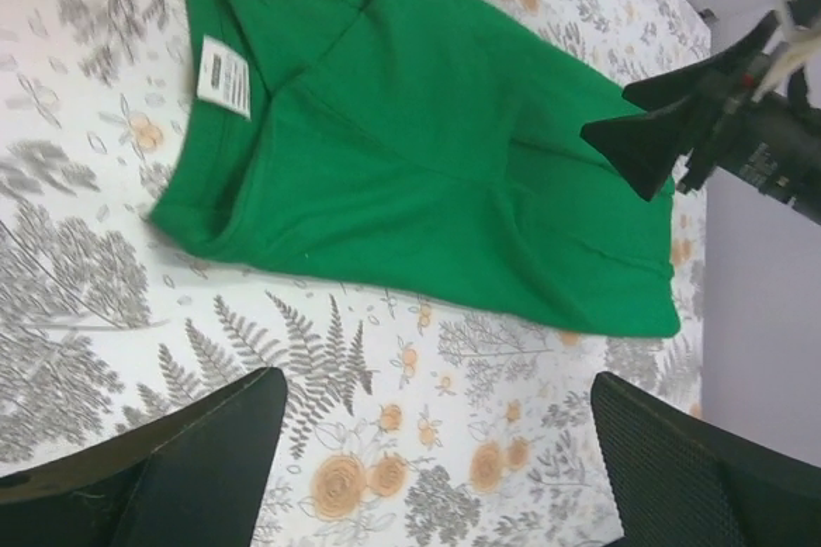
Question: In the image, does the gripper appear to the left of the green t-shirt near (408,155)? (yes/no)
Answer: No

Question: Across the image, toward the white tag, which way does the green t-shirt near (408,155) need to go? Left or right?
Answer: Left

